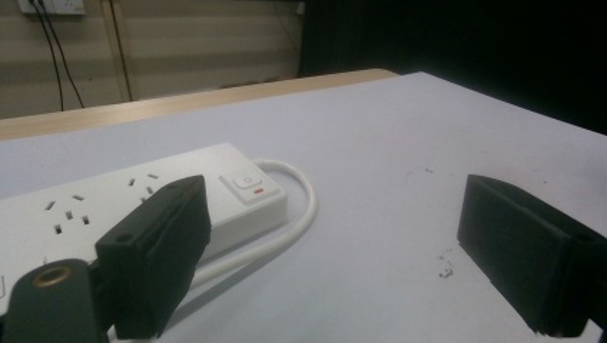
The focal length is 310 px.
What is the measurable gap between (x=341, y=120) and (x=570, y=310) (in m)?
0.333

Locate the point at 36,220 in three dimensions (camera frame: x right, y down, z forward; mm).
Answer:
(-148, 27, 171)

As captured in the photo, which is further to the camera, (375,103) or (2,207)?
(375,103)

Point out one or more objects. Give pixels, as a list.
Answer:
- strip (130,207)

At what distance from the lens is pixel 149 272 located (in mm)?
63

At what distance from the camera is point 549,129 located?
0.446 m

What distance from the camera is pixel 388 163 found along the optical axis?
0.314m

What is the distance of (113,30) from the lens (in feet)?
3.842

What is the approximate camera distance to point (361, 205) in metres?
0.255

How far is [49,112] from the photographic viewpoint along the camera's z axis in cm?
115.6

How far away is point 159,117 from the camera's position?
0.338m

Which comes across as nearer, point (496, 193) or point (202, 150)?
point (496, 193)

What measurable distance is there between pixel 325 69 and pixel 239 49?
0.563 m

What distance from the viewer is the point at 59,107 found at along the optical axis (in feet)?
3.845

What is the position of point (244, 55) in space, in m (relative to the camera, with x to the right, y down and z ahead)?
(-0.305, -0.599, 1.588)

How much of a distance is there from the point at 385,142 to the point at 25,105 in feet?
4.382

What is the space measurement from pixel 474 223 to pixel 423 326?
0.111m

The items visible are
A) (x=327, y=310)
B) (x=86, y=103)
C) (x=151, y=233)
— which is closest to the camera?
(x=151, y=233)
